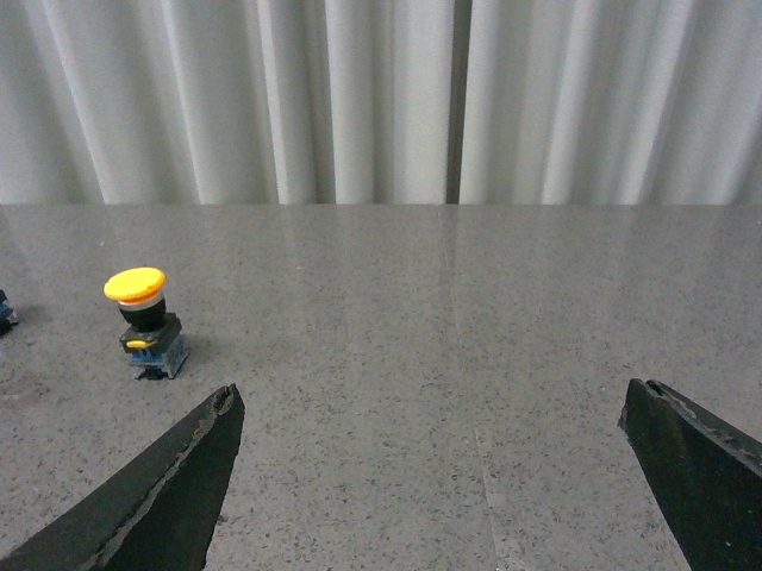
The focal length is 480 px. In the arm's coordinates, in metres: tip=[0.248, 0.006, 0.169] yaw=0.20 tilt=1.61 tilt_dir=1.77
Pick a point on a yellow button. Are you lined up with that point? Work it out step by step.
Yellow button: at (133, 286)
Going straight down, the gripper lands: below the image
Error right in the image ≈ -0.177 m
Error up in the image ≈ 0.201 m
Image right, in the arm's axes = (cos(yaw), sin(yaw)) = (cos(0.20), sin(0.20)) = (0.980, 0.199)
Image up, in the arm's axes = (-sin(yaw), cos(yaw)) = (-0.199, 0.980)
Move = error right · image right + error up · image up = -0.177 · (0.980, 0.199) + 0.201 · (-0.199, 0.980) = (-0.213, 0.162) m
Target = tip + move = (0.248, 0.006) + (-0.213, 0.162) = (0.035, 0.168) m
Length of the move = √((-0.213)² + 0.162²) = 0.268 m
Lined up (within 0.02 m)? 0.268 ≥ 0.02, so no
